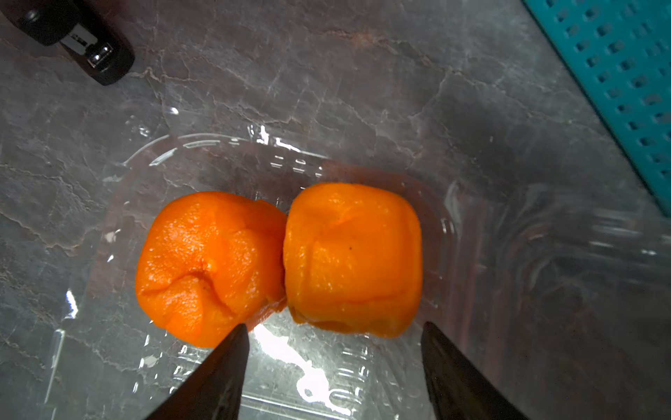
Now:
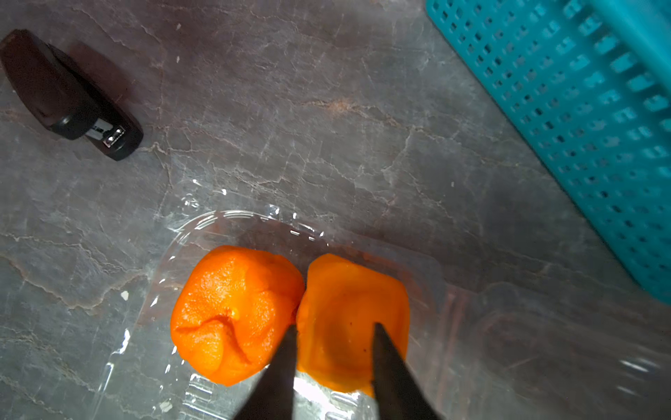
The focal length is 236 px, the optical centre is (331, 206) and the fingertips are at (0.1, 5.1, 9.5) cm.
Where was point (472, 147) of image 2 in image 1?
[518, 97]
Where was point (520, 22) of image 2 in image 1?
out of view
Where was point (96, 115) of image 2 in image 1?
[74, 18]
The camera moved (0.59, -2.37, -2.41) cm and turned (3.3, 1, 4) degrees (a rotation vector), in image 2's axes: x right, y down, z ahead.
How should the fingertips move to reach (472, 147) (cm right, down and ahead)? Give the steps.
In image 1: (518, 97)
Lens distortion: small
Corrected for the turn = (518, 97) rotated by (-3.3, -1, -4) degrees = (500, 102)
Shift in y = 102 - 147 = -45 px
Pixels from centre = 102 - 206 = -104 px
Depth = (focal length * move down - pixels from centre * move ahead) / shift = (236 * (-2.37) - (-104) * (-2.41)) / (-45) = (-559.32 - 250.64) / (-45) = -809.96 / (-45) = 18.0 cm
Right of the camera ~ 10.8 cm
Down from the camera ~ -4.2 cm
Offset = (right, down, depth) - fingertips = (10.8, -4.2, 18.0) - (0.1, 5.1, 9.5) = (10.7, -9.3, 8.5) cm
Between the fingers? no
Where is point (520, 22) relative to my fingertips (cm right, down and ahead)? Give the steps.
In image 1: out of view, so can't triangulate
Estimated depth ~ 13.2 cm
Right of the camera ~ 10.7 cm
Down from the camera ~ -9.6 cm
Offset = (right, down, depth) - fingertips = (10.7, -9.6, 13.2) - (0.1, 5.1, 9.5) = (10.6, -14.7, 3.7) cm
Between the fingers? no
